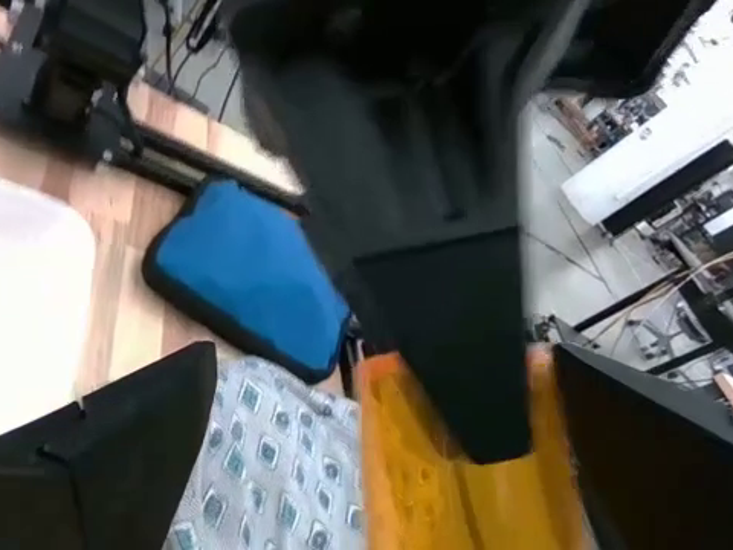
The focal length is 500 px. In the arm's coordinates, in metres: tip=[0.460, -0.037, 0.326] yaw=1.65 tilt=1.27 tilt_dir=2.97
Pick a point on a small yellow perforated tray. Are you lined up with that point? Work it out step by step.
Small yellow perforated tray: pixel (445, 503)
Where the gripper would land if lowered straight down: below the image
Error right in the image ≈ 0.003 m
Error up in the image ≈ -0.032 m (measured in the arm's xy plane; from this camera angle, the point appears above the landing spot)
Image right, in the arm's axes = (cos(yaw), sin(yaw)) = (cos(1.65), sin(1.65)) = (-0.079, 0.997)
Image up, in the arm's axes = (-sin(yaw), cos(yaw)) = (-0.997, -0.079)
Move = error right × image right + error up × image up = 0.003 × (-0.079, 0.997) + (-0.032) × (-0.997, -0.079) = (0.032, 0.006) m
Target = tip + move = (0.460, -0.037) + (0.032, 0.006) = (0.492, -0.031) m
Length of the move = √(0.032² + 0.006²) = 0.033 m
Lined up (within 0.02 m)? 0.033 ≥ 0.02, so no
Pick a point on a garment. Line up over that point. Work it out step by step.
Garment: pixel (271, 497)
Where the gripper would land if lowered straight down: below the image
Error right in the image ≈ 0.110 m
Error up in the image ≈ 0.077 m
Image right, in the arm's axes = (cos(yaw), sin(yaw)) = (cos(1.65), sin(1.65)) = (-0.079, 0.997)
Image up, in the arm's axes = (-sin(yaw), cos(yaw)) = (-0.997, -0.079)
Move = error right × image right + error up × image up = 0.110 × (-0.079, 0.997) + 0.077 × (-0.997, -0.079) = (-0.085, 0.104) m
Target = tip + move = (0.460, -0.037) + (-0.085, 0.104) = (0.375, 0.067) m
Length of the move = √((-0.085)² + 0.104²) = 0.134 m
Lined up already (within 0.02 m)? 0.134 ≥ 0.02, so no
